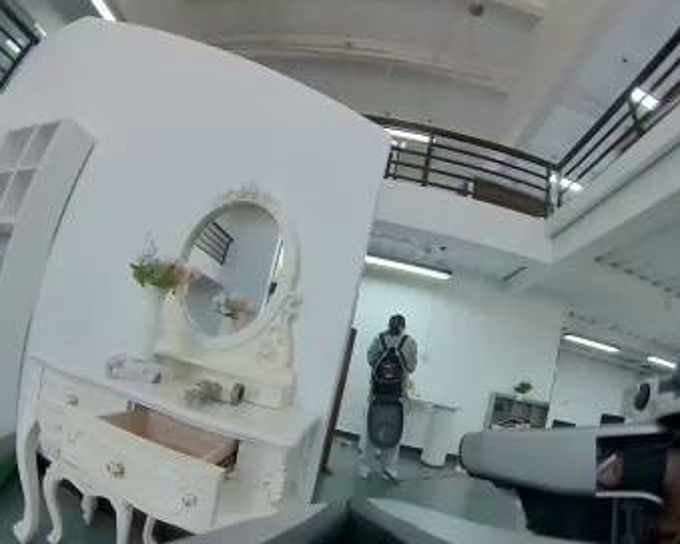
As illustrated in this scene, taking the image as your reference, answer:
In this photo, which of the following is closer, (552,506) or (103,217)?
(552,506)

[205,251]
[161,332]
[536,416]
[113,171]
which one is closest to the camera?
[161,332]

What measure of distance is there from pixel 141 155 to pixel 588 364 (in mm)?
6154

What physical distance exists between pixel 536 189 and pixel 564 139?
1976mm

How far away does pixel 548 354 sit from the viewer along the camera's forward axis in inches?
144.68

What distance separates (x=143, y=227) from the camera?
4.275 feet

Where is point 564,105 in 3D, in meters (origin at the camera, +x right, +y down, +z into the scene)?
(3.238, -2.653, 3.793)

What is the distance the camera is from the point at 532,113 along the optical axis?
4.090m

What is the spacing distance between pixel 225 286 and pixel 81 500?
1.255 m

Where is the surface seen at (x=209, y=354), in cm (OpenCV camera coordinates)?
(-50.1, 29.8, 107.0)

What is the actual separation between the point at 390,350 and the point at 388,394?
1.177 feet

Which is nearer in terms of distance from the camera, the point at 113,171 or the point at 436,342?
the point at 113,171

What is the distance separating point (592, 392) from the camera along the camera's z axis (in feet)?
12.708

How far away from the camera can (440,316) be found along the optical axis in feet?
12.582

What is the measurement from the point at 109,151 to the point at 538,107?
512.6 centimetres

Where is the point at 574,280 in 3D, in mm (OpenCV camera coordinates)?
(2894, -33, 3223)

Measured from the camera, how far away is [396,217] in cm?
292.9

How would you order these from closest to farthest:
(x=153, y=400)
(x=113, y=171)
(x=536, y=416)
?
(x=153, y=400)
(x=113, y=171)
(x=536, y=416)

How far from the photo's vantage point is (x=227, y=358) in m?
1.060

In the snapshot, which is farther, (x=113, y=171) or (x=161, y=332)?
(x=113, y=171)

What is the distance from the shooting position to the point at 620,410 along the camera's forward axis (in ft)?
12.196

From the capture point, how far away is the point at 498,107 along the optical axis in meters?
4.670

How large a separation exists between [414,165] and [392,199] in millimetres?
553
